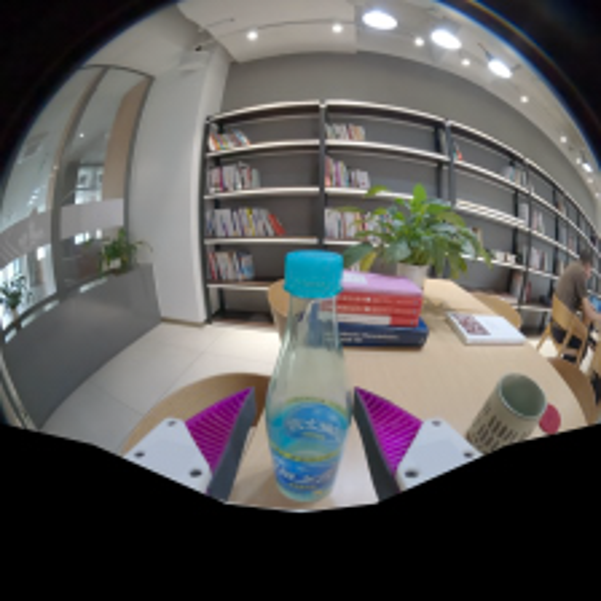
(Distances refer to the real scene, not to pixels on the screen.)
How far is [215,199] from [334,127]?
1.317 metres

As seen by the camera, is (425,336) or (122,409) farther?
(122,409)

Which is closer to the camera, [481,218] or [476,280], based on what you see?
[481,218]

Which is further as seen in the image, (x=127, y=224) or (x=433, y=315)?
(x=127, y=224)

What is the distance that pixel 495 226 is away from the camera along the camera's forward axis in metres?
1.670

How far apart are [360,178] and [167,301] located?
7.144 ft

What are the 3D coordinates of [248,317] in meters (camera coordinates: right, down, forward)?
(-0.544, 0.186, 2.347)

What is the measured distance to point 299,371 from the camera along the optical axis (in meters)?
0.127

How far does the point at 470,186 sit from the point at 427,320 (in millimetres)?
2013

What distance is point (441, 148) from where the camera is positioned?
59.43 inches

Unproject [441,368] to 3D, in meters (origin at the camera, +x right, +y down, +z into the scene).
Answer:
(0.264, 0.131, 0.371)

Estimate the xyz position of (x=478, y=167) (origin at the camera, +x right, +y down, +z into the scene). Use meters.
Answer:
(1.530, -1.138, 1.298)

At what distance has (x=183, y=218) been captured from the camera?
181.0cm

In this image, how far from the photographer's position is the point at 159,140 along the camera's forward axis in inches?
61.54

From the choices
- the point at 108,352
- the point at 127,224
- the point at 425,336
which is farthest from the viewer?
the point at 127,224

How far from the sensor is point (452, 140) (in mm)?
1328

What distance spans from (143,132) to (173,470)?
2900mm

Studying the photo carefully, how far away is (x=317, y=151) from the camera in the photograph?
1.769 m

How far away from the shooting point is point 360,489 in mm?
175

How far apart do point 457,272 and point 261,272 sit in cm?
189.1

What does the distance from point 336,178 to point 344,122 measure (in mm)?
663

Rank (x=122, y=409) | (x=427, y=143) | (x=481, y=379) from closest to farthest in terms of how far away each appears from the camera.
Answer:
(x=481, y=379), (x=122, y=409), (x=427, y=143)

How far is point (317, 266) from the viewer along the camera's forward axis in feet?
0.376
